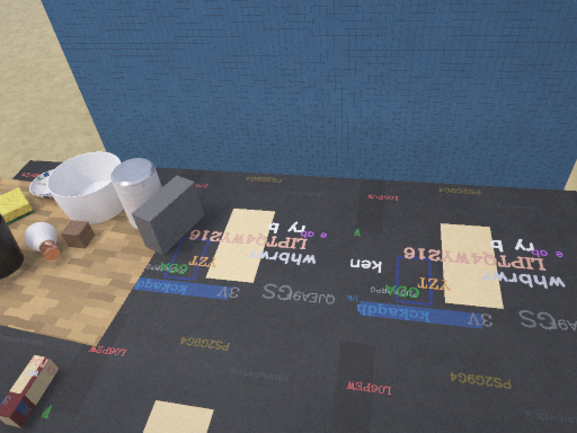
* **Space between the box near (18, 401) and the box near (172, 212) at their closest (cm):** 22.8
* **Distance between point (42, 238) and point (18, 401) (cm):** 28.7
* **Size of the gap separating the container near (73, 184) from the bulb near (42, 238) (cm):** 3.6
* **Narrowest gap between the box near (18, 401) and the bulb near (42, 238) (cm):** 19.0
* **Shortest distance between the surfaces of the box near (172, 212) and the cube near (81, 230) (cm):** 10.7
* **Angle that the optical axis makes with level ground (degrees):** 43
